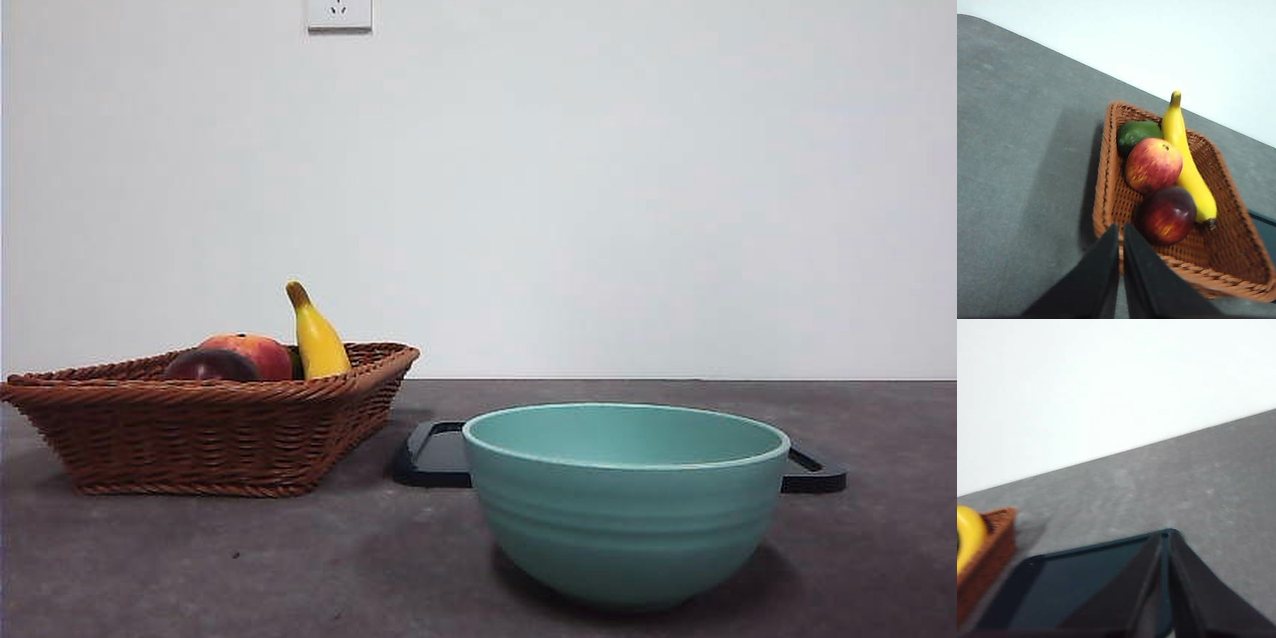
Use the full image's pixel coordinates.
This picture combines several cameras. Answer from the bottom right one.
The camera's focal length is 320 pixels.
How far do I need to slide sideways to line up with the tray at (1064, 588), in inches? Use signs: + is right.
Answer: -5.1
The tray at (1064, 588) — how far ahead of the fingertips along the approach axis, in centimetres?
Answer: 23.1
